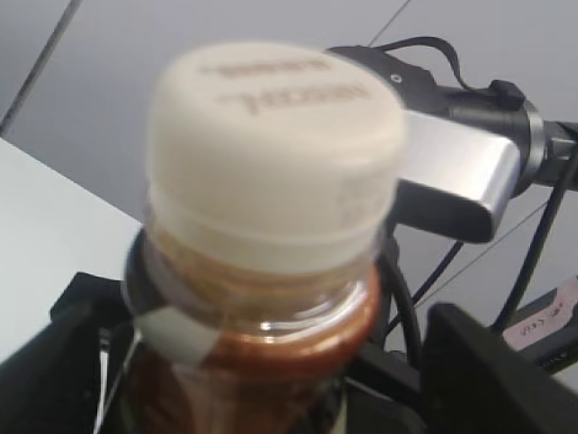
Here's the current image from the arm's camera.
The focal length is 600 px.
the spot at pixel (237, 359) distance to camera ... 8.0 centimeters
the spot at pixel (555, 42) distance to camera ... 103.2 centimeters
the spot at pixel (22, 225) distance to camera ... 60.3 centimeters
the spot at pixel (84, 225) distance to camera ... 66.1 centimeters
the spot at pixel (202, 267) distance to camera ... 7.7 centimeters
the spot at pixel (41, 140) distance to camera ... 95.2 centimeters
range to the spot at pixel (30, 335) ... 52.7 centimeters
